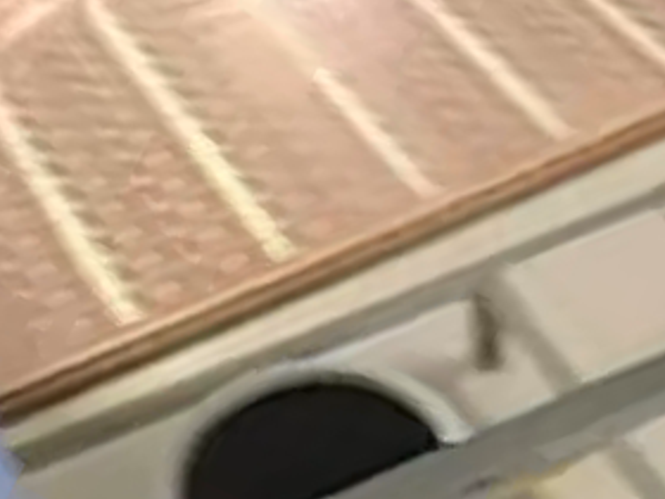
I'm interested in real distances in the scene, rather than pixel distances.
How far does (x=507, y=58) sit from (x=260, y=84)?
140mm

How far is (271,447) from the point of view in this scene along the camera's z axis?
133.7 centimetres

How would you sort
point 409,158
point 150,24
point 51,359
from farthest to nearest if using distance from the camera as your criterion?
point 150,24 → point 409,158 → point 51,359

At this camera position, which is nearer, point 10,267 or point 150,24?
point 10,267

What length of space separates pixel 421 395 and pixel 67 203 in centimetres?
57.5

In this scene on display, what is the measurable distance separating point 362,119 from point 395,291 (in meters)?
0.118

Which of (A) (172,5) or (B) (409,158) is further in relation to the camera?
(A) (172,5)

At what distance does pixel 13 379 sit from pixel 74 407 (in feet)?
0.116

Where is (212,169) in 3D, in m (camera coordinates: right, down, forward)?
(-0.064, -0.043, 0.849)

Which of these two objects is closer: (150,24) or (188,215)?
(188,215)

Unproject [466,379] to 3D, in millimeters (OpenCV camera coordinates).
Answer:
(140, 135, 1627)

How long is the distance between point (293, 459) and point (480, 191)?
23.10 inches

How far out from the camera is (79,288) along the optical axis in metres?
0.790

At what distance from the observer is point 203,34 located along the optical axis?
92.5 centimetres

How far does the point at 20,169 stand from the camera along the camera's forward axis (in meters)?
0.861

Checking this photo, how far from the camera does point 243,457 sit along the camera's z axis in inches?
52.39

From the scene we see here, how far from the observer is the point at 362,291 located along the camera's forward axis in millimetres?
793

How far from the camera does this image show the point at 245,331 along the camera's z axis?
77.6cm

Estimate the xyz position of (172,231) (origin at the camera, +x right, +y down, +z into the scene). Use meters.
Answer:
(-0.082, -0.009, 0.809)

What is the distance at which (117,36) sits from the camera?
3.059ft

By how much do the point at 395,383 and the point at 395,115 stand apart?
1.686ft

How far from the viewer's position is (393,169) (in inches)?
32.93

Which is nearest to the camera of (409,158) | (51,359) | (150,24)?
(51,359)
